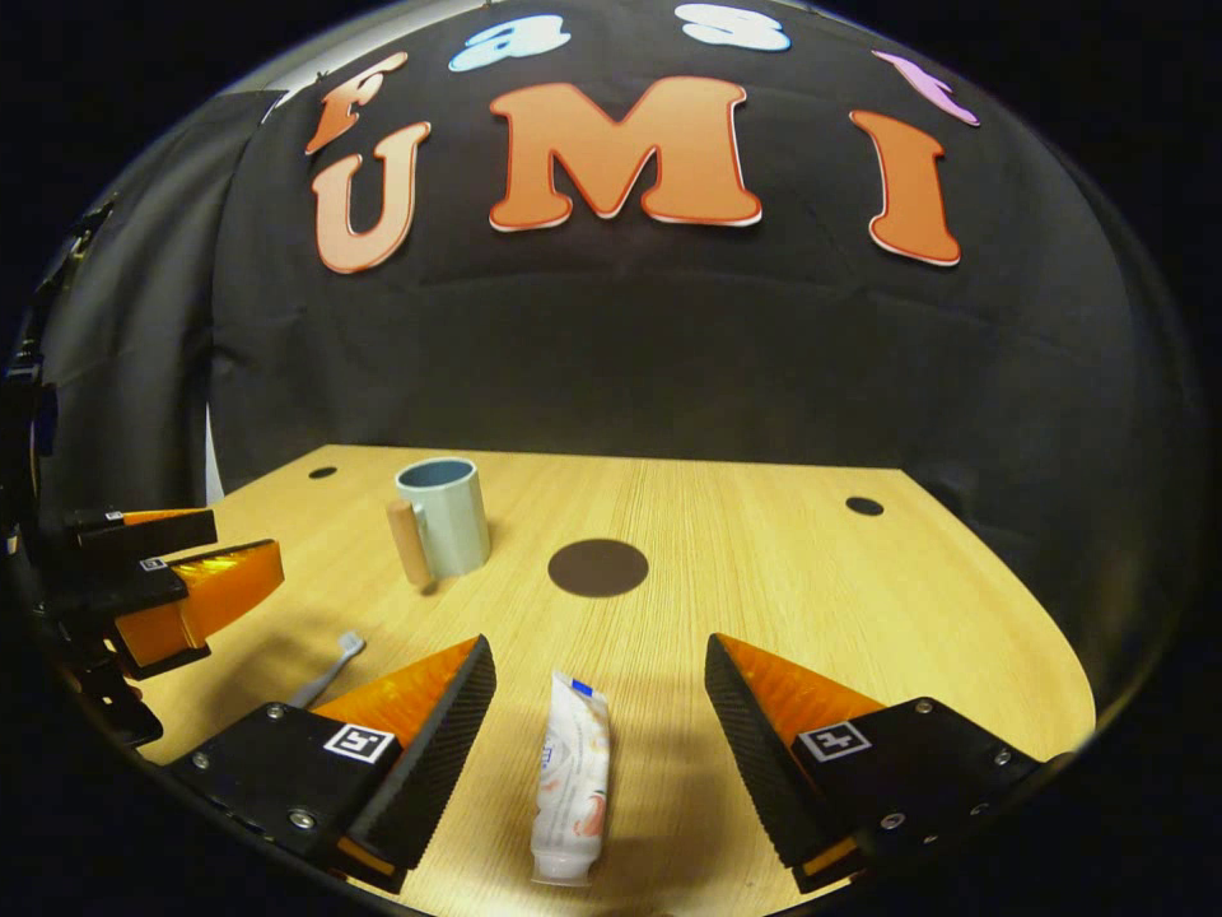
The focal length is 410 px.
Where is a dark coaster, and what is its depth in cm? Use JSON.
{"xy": [595, 568], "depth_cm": 36.1}
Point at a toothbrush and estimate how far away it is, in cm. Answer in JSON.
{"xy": [306, 696], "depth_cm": 19.1}
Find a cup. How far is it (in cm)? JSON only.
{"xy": [435, 513], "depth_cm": 31.7}
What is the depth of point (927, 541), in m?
0.34
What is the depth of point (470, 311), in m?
0.54
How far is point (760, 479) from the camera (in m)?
0.52
